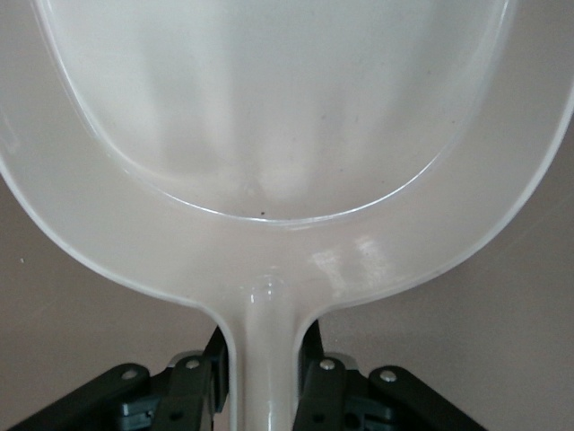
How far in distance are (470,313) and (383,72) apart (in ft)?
0.47

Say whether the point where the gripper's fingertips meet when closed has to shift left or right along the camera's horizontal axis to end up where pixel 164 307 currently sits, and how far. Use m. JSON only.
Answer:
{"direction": "left", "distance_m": 0.066}

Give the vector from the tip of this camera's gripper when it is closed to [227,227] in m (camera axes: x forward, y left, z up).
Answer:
(0.016, 0.022, 0.058)

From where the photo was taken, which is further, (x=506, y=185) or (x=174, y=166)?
(x=174, y=166)

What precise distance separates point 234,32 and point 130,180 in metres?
0.09

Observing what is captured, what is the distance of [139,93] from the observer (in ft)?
0.55

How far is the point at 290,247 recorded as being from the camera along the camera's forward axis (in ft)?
0.56

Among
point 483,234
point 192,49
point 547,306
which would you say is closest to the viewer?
point 483,234

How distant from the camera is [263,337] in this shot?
14.0 cm

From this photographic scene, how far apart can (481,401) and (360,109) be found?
19.8 centimetres

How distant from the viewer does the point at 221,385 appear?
128mm

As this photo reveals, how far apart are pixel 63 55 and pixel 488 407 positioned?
0.31m

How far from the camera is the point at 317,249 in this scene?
0.554ft

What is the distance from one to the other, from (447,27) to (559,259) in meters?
0.14

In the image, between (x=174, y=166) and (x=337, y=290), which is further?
(x=174, y=166)

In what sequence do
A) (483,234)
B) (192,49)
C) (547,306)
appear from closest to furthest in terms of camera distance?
1. (483,234)
2. (192,49)
3. (547,306)

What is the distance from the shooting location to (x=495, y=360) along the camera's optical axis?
0.21 m

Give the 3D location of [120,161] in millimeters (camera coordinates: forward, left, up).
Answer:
(176, 86, 30)

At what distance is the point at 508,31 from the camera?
148 millimetres

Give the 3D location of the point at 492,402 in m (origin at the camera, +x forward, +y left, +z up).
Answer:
(0.219, -0.129, -0.117)

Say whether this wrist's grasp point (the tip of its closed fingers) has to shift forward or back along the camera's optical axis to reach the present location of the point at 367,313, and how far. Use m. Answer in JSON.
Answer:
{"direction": "forward", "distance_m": 0.040}

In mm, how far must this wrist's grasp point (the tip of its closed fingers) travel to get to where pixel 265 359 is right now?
28

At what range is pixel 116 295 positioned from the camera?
0.689 feet

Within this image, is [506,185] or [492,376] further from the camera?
[492,376]

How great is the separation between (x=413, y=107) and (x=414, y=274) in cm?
8.0

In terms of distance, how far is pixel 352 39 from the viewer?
0.16 metres

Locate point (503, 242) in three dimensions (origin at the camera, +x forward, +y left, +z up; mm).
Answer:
(185, -115, -13)
